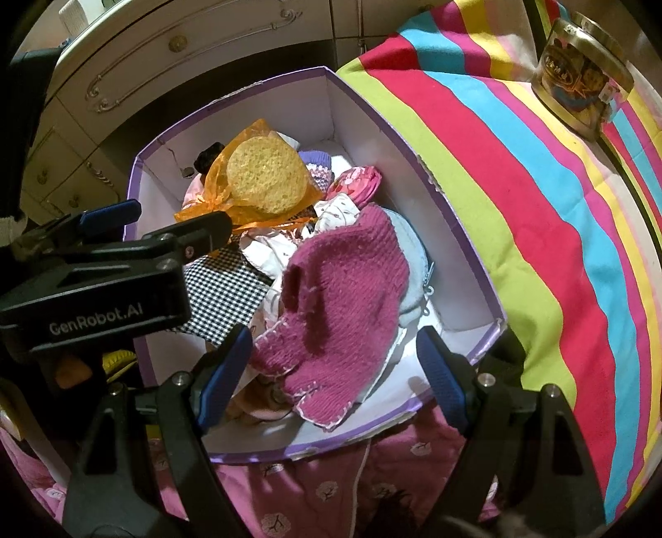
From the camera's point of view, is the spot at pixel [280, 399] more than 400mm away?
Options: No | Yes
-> No
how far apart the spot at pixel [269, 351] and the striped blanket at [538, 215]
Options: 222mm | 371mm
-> 222mm
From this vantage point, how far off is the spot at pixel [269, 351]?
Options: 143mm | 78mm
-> 143mm
